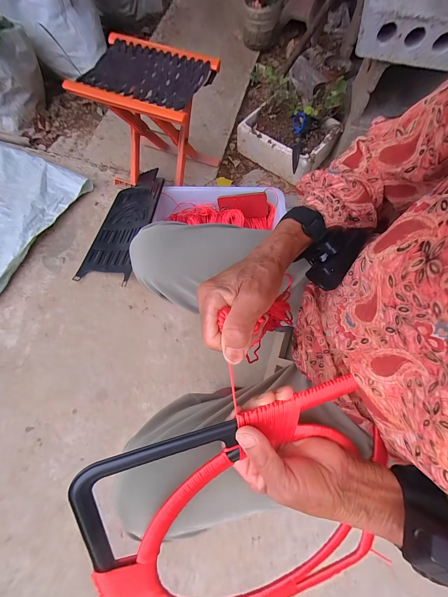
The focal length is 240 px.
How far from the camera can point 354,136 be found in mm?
776

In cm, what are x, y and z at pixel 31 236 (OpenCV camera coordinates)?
(-62.6, -20.2, 77.8)

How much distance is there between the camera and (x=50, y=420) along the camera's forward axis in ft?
2.085

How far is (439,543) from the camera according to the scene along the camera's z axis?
0.529 ft

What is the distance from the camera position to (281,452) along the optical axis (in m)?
0.236

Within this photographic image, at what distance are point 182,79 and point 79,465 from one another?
1.015 meters

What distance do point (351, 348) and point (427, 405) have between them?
0.083m

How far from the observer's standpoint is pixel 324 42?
1126 mm

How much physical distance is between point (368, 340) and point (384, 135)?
0.214 m

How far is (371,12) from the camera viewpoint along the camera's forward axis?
0.510m

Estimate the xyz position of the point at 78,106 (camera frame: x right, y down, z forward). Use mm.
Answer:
(-641, -844, 1055)

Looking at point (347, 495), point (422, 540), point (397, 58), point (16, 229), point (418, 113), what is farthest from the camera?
point (16, 229)

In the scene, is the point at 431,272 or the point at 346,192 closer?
the point at 431,272

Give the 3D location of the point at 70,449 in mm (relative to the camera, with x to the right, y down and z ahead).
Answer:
(-386, 380, 604)

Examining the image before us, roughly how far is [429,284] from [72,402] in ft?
2.604

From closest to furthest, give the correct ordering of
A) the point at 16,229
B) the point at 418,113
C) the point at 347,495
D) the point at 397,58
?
the point at 347,495, the point at 418,113, the point at 397,58, the point at 16,229

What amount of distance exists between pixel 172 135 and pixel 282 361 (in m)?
0.737

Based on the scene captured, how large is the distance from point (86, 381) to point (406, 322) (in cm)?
74.5

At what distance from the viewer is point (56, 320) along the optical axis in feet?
2.362

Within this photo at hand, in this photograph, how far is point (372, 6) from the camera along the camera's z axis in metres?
0.505

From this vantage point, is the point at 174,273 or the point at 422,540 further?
the point at 174,273

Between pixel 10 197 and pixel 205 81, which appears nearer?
pixel 205 81

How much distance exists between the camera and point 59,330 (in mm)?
711
